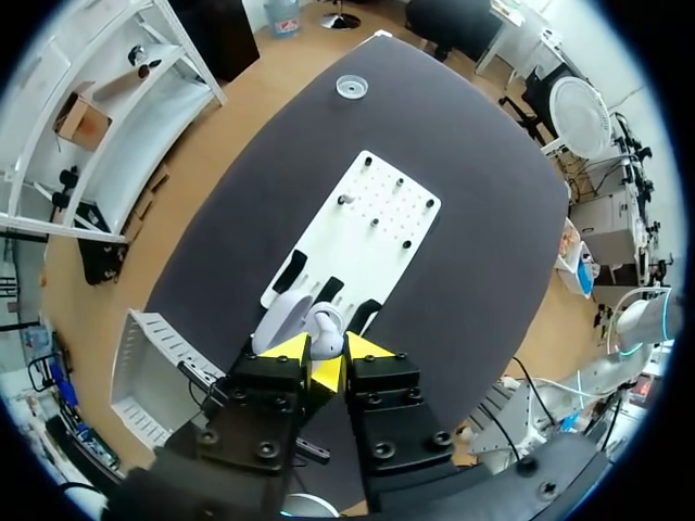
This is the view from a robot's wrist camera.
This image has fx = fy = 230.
the depth at the surface at (160, 223), in cm?
111.6 cm
Is the surface at (318, 164) or the surface at (160, 140) the nearer one?
the surface at (318, 164)
How much distance lies between the surface at (527, 304) and the surface at (160, 223), point to point, in cm?
169.9 cm
